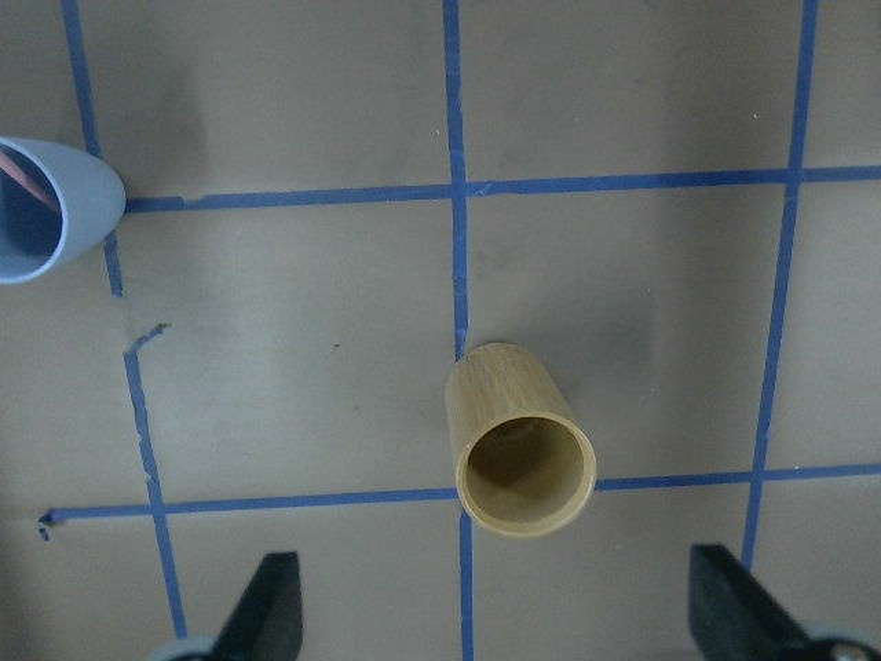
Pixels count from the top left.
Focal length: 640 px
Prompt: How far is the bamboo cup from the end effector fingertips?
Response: The distance separating the bamboo cup from the fingertips is 11.4 inches.

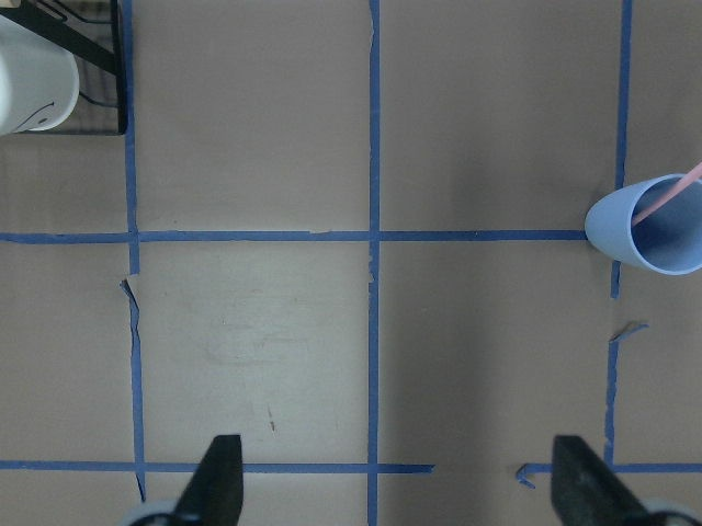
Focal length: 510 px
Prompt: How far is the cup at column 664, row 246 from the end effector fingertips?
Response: The distance separating the cup at column 664, row 246 from the fingertips is 16.1 inches.

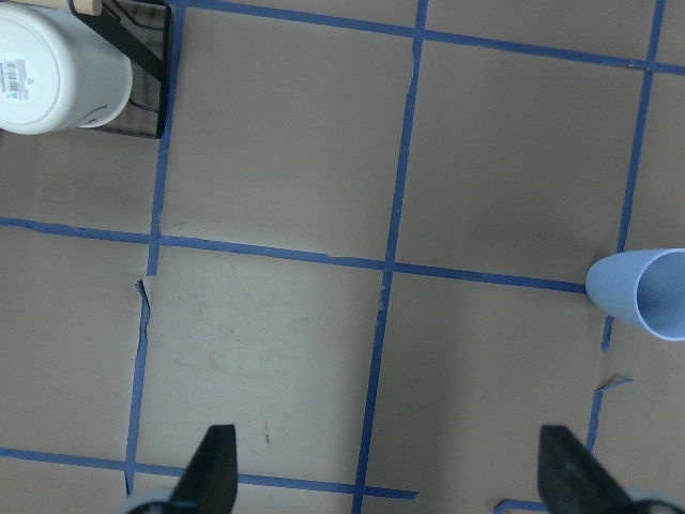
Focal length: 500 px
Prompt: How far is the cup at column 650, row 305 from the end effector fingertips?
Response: The distance separating the cup at column 650, row 305 from the fingertips is 16.7 inches.

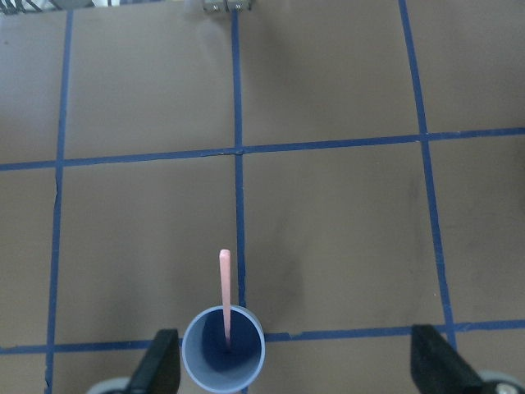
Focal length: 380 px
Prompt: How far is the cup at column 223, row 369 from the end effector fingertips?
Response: The distance separating the cup at column 223, row 369 from the fingertips is 11.2 inches.

